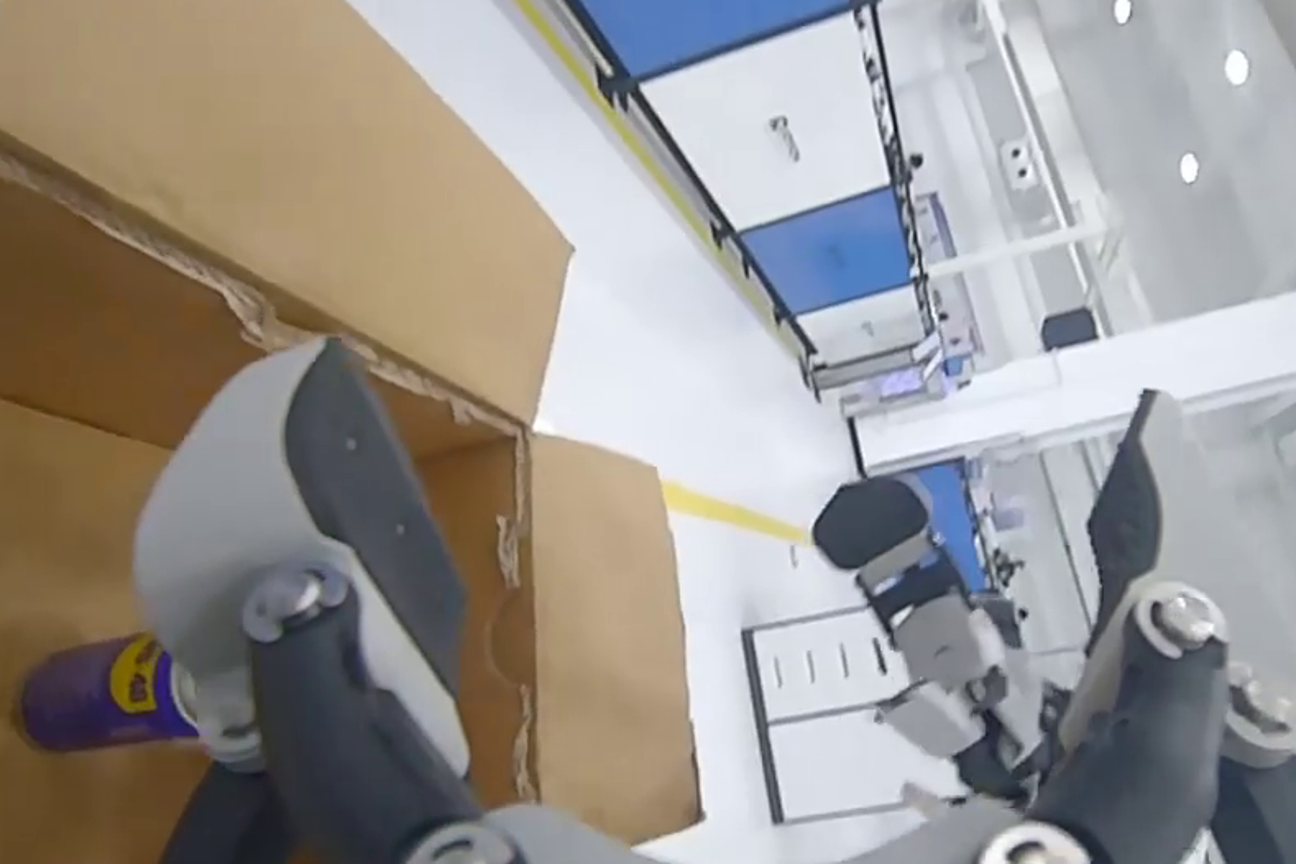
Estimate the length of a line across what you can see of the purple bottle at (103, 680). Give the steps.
Actual size ≈ 4.2 cm
Endpoints: (99, 641), (110, 747)
Size in the image = √((110 − 99)² + (747 − 641)²) = 107 px
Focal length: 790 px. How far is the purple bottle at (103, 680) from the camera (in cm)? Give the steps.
Distance = focal length × actual size ÷ size in the image = 790 × 4.2 ÷ 107 = 31.0 cm
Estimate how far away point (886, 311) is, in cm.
585.0
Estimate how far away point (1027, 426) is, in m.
6.54
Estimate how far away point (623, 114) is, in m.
3.35
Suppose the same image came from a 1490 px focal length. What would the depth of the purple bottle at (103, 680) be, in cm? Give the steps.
Distance = focal length × actual size ÷ size in the image = 1490 × 4.2 ÷ 107 = 58.5 cm
